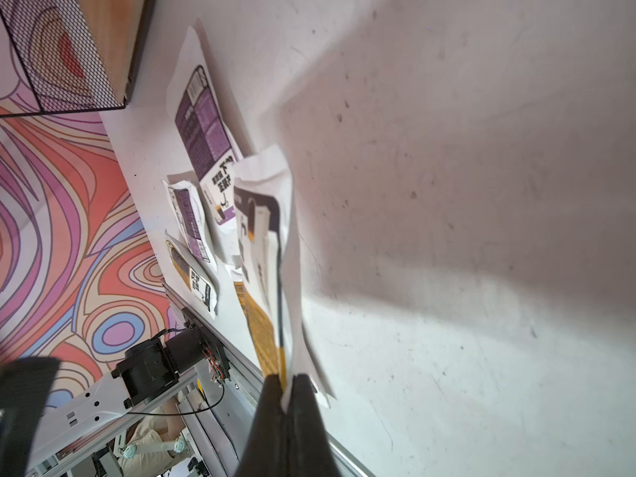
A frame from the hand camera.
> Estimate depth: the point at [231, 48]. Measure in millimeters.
Around 156 mm.
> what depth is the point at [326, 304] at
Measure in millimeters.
Around 177 mm.
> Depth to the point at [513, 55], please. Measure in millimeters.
Around 76 mm.
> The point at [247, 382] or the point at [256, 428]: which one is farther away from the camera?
The point at [247, 382].
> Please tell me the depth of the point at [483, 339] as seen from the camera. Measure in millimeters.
Around 111 mm.
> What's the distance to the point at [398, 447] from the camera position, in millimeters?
Around 175 mm.
